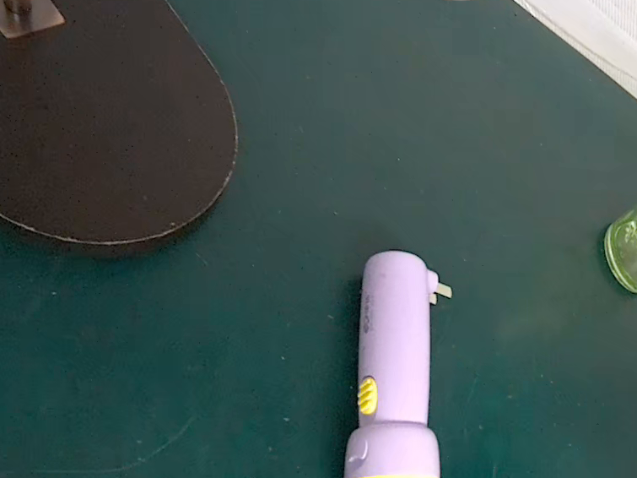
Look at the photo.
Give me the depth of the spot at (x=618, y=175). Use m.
Maybe 0.442 metres.
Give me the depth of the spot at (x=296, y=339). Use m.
Maybe 0.300 metres.
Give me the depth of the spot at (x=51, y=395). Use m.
Maybe 0.260 metres.
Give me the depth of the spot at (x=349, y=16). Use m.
Maybe 0.390 metres.
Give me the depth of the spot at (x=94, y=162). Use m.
Maybe 0.282 metres.
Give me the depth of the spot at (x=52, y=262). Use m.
Maybe 0.279 metres.
